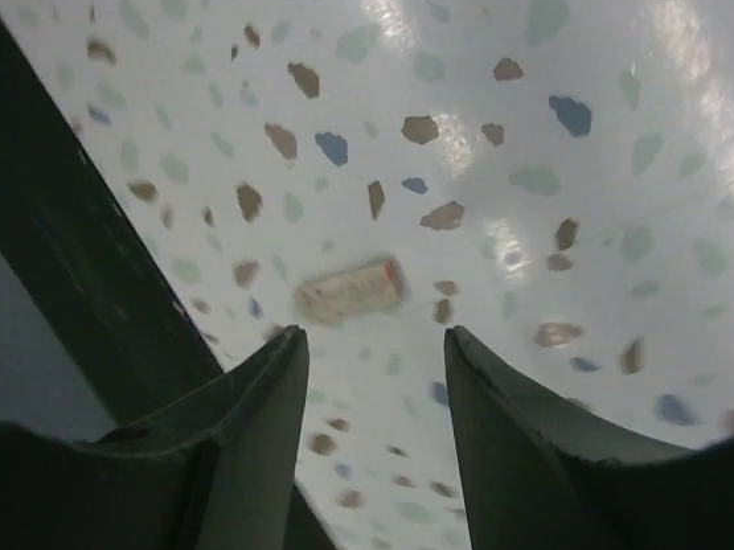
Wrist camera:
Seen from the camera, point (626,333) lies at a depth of two hundred nineteen millimetres.
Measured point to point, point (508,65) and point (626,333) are one hundred twenty-two millimetres apart.
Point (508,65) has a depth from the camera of one hundred ninety-eight millimetres.
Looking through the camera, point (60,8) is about two hundred sixty-four millimetres away.
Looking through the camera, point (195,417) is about seventy-nine millimetres away.
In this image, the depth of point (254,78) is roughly two hundred thirty-nine millimetres.
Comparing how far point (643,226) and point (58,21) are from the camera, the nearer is point (643,226).
